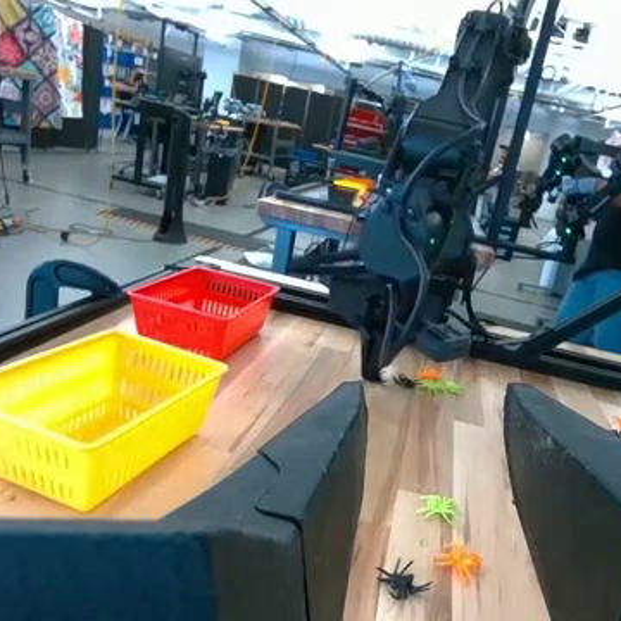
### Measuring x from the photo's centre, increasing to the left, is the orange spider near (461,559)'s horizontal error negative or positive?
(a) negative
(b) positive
(a)

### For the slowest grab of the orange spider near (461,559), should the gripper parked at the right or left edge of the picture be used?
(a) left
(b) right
(a)

